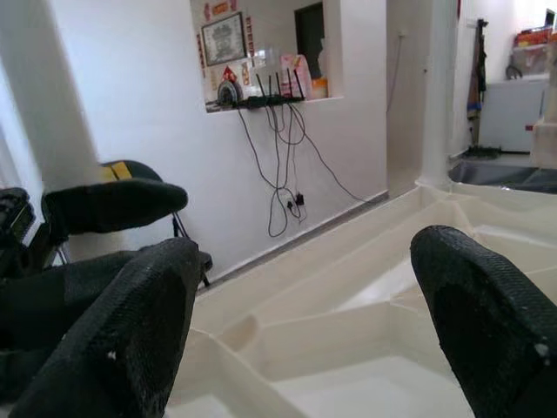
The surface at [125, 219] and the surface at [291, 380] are 16.1cm apart.
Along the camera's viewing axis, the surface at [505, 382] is 6.4cm out.
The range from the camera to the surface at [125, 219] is 20.8cm.
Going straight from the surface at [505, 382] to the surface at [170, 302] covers 6.7cm.
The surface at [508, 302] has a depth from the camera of 6.4cm.
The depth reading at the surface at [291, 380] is 25.4cm.
